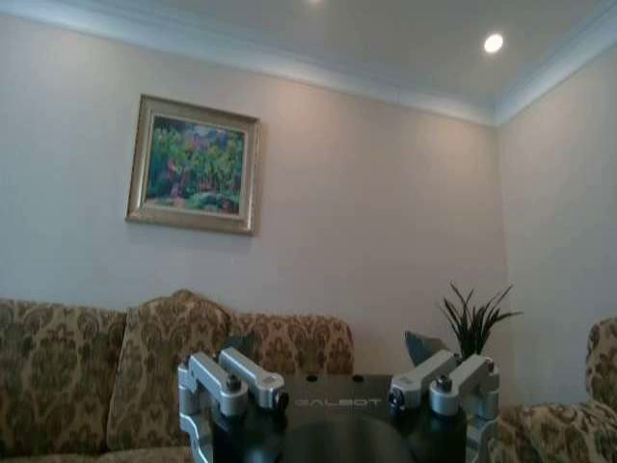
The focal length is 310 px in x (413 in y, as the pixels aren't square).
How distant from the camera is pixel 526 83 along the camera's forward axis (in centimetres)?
263.8

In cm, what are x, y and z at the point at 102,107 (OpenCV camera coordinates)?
(-137.6, -64.4, 205.5)

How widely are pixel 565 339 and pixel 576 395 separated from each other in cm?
29.1

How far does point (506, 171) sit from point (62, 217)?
11.305 ft

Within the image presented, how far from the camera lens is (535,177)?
2.56 metres

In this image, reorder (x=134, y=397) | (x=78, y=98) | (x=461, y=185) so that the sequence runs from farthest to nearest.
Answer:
(x=461, y=185)
(x=78, y=98)
(x=134, y=397)

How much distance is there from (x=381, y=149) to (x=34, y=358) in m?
2.39

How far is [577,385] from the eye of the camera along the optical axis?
7.119 feet

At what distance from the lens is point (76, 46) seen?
81.67 inches

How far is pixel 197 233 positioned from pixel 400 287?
152.6 cm

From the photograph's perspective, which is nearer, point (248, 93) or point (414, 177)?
point (248, 93)

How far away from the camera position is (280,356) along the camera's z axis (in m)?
1.78

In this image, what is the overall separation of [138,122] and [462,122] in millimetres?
2661

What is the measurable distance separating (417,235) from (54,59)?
2725 millimetres

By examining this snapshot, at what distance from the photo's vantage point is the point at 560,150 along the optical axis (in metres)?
2.38

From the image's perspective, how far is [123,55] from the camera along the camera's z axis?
2143 mm

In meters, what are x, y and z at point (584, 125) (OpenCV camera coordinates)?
(1.957, -0.600, 2.226)

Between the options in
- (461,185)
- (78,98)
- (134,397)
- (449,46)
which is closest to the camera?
(134,397)

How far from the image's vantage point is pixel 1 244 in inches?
70.75

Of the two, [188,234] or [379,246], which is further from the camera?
[379,246]

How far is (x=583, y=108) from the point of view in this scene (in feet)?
7.36

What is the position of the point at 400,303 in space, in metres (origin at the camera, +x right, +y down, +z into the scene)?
(0.685, 0.377, 2.403)
